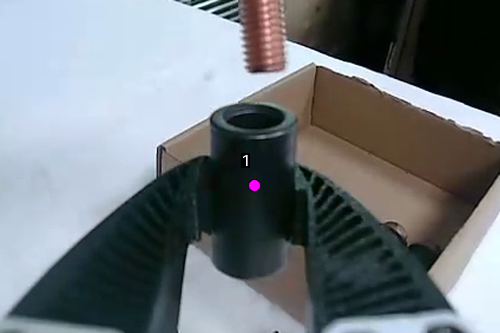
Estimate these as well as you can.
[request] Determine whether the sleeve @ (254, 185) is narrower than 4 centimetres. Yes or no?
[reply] yes
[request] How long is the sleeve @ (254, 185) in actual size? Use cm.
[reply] 4
